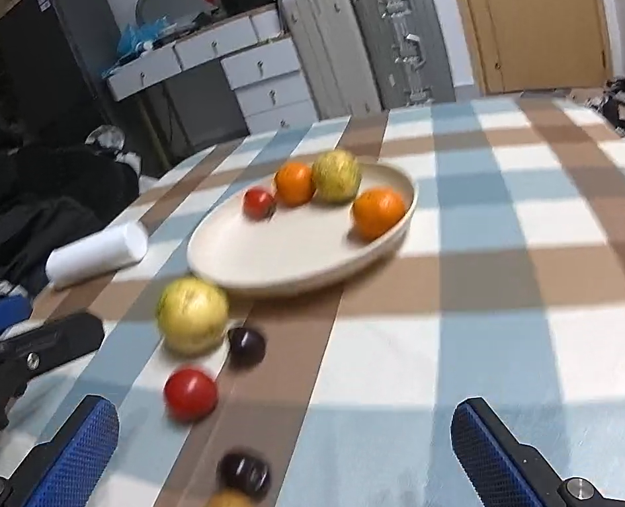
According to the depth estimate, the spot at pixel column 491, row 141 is 0.46m from the camera.
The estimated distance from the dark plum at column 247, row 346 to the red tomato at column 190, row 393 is 0.05m.
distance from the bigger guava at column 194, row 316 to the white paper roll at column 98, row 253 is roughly 0.24m
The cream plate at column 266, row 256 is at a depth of 0.37m.
